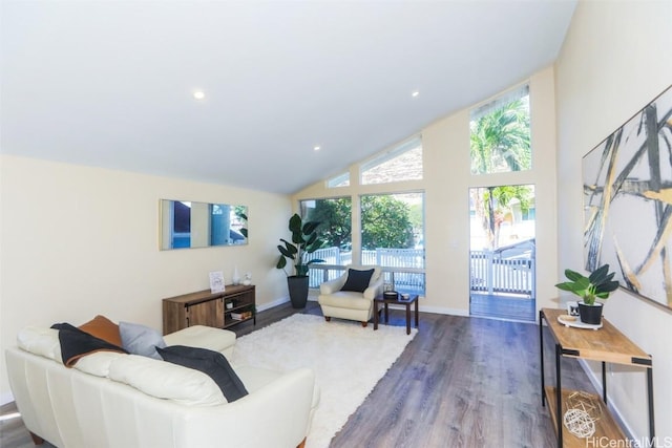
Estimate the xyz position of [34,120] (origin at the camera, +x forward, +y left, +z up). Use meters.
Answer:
(2.35, 2.38, 0.82)

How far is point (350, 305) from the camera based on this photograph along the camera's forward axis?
443 cm

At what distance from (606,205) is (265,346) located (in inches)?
145

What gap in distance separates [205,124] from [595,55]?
11.9ft

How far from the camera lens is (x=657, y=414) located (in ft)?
5.48

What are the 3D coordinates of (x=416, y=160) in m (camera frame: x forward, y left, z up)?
(5.46, -1.47, 1.17)

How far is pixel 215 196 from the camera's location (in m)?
4.65

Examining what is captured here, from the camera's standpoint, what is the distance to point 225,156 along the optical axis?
3.91 m

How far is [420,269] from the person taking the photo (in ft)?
17.7

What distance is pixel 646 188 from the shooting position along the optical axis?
1.69 metres

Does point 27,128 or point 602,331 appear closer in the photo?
point 602,331

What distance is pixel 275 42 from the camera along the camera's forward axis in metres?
2.37

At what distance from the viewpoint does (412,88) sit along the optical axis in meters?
3.68

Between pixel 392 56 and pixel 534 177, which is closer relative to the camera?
pixel 392 56

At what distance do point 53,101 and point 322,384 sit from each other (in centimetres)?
319

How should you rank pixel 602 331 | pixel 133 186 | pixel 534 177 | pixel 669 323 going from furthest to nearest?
pixel 534 177 → pixel 133 186 → pixel 602 331 → pixel 669 323

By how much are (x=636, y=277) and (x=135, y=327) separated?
3.29 m

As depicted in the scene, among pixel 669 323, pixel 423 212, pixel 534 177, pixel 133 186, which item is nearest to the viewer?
pixel 669 323

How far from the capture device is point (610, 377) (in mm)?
2328

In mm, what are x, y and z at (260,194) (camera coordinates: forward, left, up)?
(5578, 1407, 551)

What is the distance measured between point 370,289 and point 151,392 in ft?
11.0

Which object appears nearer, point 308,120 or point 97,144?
point 97,144

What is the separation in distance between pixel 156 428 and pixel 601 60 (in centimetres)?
385
